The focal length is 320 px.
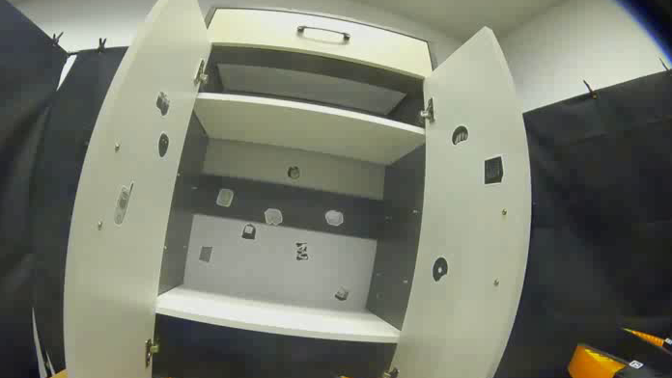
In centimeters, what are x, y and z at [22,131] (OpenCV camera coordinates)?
(-99.4, -28.8, 61.1)

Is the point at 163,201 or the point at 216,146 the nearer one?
the point at 163,201

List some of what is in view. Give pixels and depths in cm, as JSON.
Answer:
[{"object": "white cabinet", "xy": [280, 317], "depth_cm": 53.6}]

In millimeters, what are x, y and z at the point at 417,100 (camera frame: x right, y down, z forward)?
(204, -242, 703)

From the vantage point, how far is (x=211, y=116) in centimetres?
64.3

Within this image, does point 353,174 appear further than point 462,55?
Yes

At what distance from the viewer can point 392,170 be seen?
2.762 ft

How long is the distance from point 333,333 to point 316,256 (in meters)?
0.325

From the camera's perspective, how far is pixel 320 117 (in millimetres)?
624

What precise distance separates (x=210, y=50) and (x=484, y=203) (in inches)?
24.04

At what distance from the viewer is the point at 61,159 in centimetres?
76.3

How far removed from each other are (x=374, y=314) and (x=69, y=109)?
51.96 inches

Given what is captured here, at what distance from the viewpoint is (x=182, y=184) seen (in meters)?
0.573

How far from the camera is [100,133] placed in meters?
0.238

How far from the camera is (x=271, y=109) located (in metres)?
0.605

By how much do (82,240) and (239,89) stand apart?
695 mm

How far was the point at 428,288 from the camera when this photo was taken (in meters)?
0.490

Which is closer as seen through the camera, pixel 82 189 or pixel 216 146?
pixel 82 189
